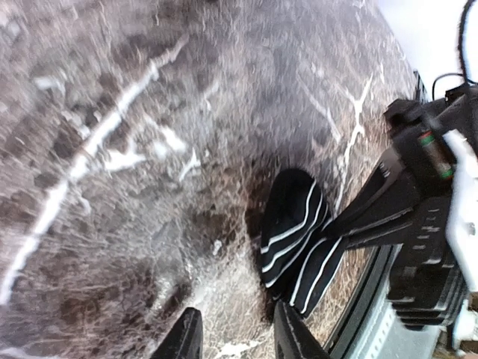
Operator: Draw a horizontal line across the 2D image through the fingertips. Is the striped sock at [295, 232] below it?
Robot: No.
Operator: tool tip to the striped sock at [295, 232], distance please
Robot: 8.3 centimetres.
